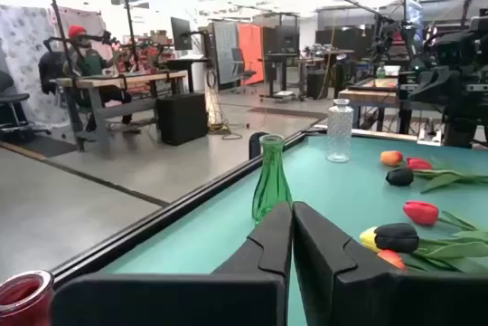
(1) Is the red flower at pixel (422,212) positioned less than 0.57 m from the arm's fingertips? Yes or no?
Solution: yes
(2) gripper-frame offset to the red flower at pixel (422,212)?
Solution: 0.207 m to the right; 0.145 m down; 0.265 m forward
